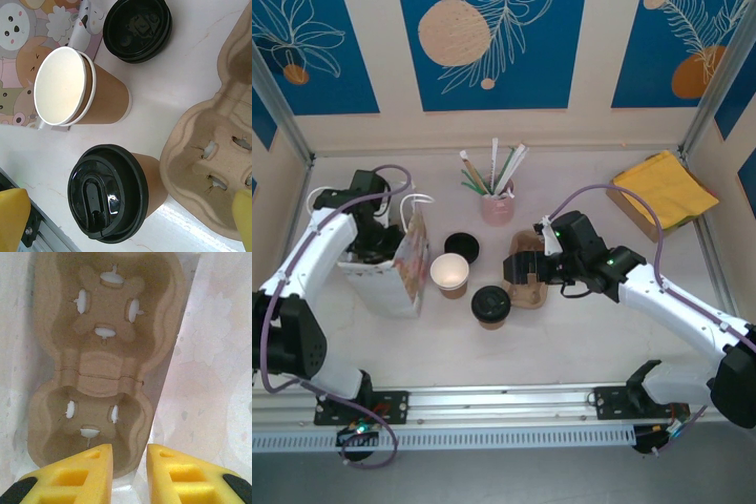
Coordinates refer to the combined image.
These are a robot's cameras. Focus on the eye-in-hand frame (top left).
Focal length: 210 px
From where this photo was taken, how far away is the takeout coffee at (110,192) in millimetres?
171 millimeters
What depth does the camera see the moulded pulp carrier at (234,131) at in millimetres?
196 millimeters
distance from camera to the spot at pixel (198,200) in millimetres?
182 millimeters
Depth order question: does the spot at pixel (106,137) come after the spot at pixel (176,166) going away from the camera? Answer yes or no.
yes
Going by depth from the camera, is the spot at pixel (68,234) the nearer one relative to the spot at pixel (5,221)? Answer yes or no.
no
